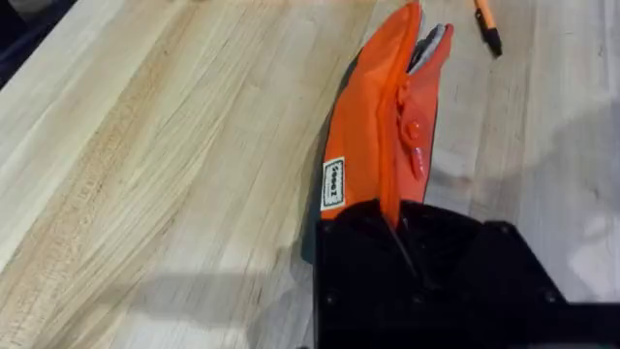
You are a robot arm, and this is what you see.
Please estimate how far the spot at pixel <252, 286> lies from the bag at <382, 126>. Approximately 15.0 cm.
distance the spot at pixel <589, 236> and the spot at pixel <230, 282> Approximately 31.5 cm.
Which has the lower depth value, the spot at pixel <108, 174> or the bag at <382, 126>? The bag at <382, 126>.
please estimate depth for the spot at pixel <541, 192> Approximately 32.6 cm.
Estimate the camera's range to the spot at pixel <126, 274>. Approximately 25.3 cm.
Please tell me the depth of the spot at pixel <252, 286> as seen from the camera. Approximately 26.1 cm.
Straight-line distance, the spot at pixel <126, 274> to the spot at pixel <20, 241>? Approximately 7.8 cm.
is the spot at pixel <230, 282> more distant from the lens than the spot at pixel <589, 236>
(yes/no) No.
